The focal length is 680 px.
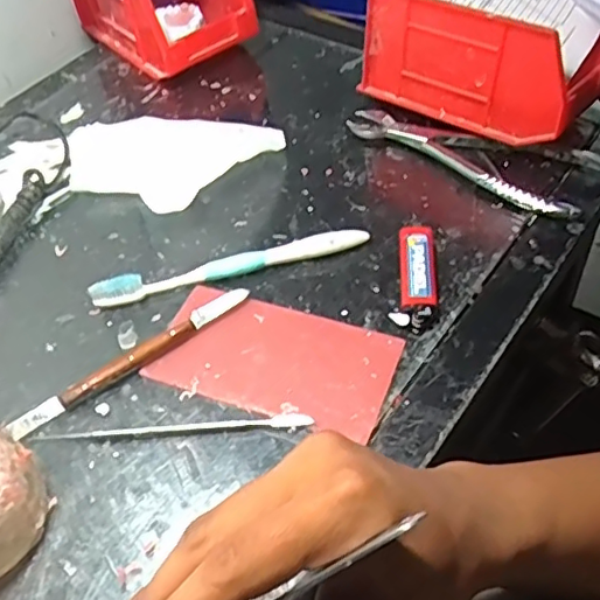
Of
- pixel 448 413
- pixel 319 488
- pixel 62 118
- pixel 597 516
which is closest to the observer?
pixel 319 488

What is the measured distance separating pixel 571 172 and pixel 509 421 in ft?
0.700

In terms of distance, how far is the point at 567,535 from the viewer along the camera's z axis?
0.991 ft

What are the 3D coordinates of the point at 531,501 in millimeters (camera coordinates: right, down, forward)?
(105, 91, 305)

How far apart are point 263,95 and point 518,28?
22.5cm

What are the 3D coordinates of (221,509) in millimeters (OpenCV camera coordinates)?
(-28, 76, 247)

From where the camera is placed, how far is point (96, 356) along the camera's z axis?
42.8cm

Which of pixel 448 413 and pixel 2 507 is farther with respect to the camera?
pixel 448 413

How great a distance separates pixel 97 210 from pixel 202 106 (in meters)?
0.144

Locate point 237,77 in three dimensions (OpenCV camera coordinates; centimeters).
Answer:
(-5.6, -20.1, 61.8)

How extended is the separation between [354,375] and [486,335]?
0.282 feet

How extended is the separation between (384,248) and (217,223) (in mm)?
123

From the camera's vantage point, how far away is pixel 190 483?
36.6 centimetres

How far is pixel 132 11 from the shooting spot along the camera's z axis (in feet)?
1.886

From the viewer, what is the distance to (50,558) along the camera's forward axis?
0.346 m

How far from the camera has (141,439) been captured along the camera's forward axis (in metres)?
0.384

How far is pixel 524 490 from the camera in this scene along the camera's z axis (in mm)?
311

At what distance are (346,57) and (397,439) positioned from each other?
15.08 inches

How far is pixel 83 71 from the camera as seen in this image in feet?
2.103

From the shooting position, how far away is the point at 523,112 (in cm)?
48.4

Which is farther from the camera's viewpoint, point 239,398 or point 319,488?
point 239,398

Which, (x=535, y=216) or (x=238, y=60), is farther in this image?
(x=238, y=60)

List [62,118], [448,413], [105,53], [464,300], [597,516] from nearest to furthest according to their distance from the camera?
1. [597,516]
2. [448,413]
3. [464,300]
4. [62,118]
5. [105,53]
